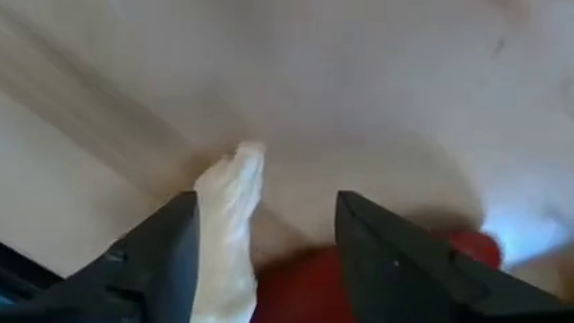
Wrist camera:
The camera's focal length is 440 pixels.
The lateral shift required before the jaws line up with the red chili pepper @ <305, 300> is 1.1 cm to the right.
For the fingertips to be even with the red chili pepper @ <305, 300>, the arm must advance 1.2 cm.
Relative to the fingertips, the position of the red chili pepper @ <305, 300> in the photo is lower.
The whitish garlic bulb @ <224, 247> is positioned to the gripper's left.
